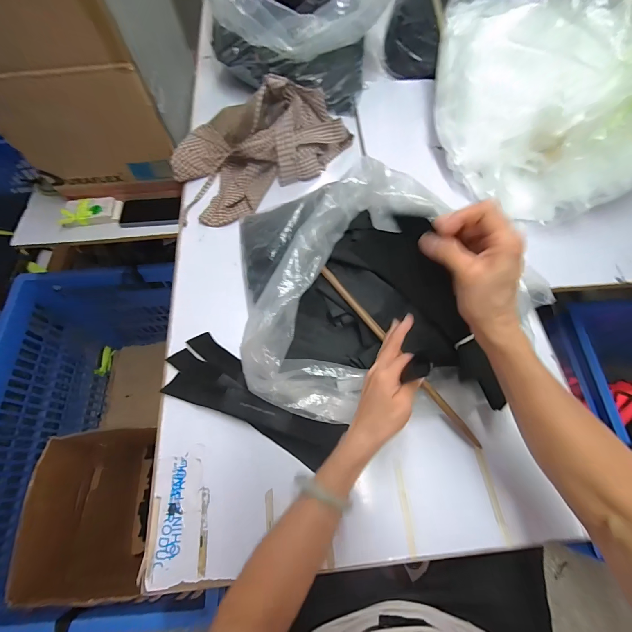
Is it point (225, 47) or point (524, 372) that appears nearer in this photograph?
point (524, 372)

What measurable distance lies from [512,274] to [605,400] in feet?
2.306

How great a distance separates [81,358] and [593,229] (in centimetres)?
146.9

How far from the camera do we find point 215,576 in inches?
14.70

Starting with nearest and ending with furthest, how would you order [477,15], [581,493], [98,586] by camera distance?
[581,493], [477,15], [98,586]

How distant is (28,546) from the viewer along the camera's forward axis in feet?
2.130

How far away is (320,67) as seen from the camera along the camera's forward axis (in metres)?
0.721

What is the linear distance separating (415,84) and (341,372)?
0.722 meters

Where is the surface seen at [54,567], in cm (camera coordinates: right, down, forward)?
(-58.7, 56.8, 68.9)

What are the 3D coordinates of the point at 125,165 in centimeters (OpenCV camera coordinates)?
(-40.6, -31.9, 67.7)

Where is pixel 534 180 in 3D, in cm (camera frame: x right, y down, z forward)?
(38.3, -23.5, 54.8)

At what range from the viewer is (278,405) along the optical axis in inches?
17.10

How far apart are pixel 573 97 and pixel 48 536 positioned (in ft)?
4.252

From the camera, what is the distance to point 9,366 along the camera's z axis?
82.4 centimetres

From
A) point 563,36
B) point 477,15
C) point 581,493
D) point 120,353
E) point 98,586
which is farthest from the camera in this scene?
point 120,353

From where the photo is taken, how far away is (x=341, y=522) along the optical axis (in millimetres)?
398

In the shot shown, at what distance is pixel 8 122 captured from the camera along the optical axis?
57.8cm

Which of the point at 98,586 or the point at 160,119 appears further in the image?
the point at 98,586

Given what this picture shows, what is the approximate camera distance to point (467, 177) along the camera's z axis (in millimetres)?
589

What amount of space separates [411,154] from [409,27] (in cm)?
28.6

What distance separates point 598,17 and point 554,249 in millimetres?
342

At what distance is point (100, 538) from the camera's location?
0.831 m
